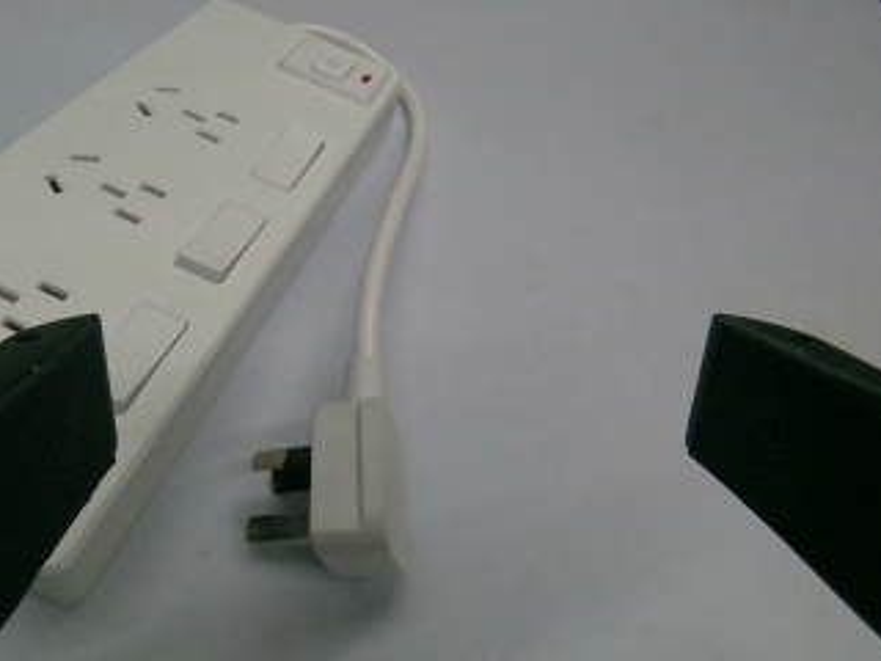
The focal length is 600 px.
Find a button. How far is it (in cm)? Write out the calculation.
Pixel: (213, 252)
Endpoints: (202, 229), (238, 255)
Apparent size = sqrt((238 - 202)^2 + (255 - 229)^2) = 44 px
True size: about 1.3 cm
Depth = focal length * true size / apparent size = 600 * 1.3 / 44 = 17.7 cm
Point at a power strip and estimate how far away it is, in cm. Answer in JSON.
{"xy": [144, 216], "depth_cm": 16.7}
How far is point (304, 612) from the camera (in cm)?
13.9
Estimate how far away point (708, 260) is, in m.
0.251
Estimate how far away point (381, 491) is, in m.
0.121
